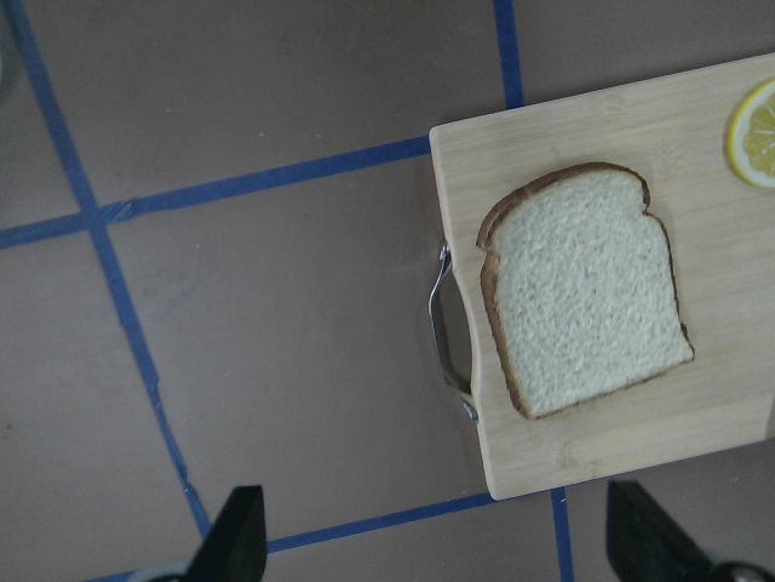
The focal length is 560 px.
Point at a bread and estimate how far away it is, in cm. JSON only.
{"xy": [579, 284], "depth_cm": 31.6}
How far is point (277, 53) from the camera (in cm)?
28.6
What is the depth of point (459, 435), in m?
0.366
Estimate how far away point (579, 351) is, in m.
0.329
